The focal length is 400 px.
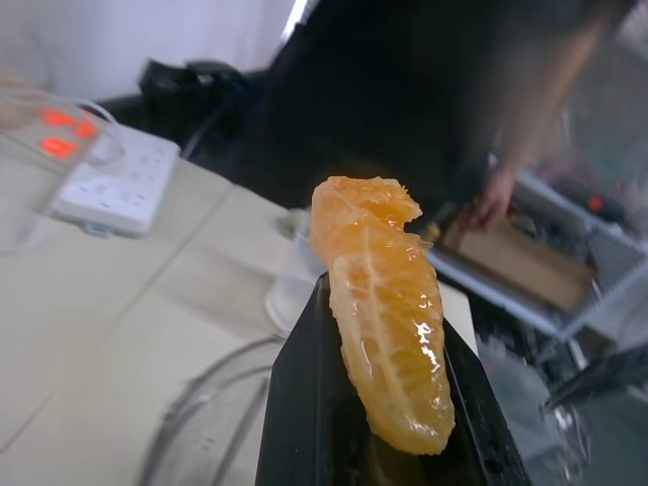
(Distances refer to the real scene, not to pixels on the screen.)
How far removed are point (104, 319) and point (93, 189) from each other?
15.8 centimetres

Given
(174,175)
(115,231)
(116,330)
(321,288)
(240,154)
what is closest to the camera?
(321,288)

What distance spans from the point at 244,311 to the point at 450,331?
1.134 feet

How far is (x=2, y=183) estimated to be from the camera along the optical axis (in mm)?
385

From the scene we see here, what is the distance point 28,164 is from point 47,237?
0.113 meters

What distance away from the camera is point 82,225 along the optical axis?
1.294ft

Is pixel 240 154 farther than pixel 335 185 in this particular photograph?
Yes

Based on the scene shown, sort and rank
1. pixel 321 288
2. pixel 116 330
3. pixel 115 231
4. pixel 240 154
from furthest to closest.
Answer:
pixel 240 154
pixel 115 231
pixel 116 330
pixel 321 288

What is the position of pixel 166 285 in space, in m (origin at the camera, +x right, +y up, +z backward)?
(-0.152, -0.039, -0.384)

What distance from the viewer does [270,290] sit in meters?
0.438

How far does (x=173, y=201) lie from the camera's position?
19.05 inches

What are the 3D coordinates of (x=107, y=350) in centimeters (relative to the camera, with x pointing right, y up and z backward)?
(-16.8, -8.3, -30.7)

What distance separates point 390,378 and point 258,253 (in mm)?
429

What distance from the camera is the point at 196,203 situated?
0.503 meters

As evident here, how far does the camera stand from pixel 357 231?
7.4 centimetres

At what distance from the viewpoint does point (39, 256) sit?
1.135ft

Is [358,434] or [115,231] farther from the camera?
[115,231]

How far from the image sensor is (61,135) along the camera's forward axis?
46.2 cm

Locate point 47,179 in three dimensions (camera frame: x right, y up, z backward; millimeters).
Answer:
(-291, 68, -415)

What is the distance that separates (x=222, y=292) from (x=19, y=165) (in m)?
0.253

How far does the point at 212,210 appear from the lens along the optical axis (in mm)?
506

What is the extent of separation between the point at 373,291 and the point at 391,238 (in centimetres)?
1.3

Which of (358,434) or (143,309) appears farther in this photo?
(143,309)
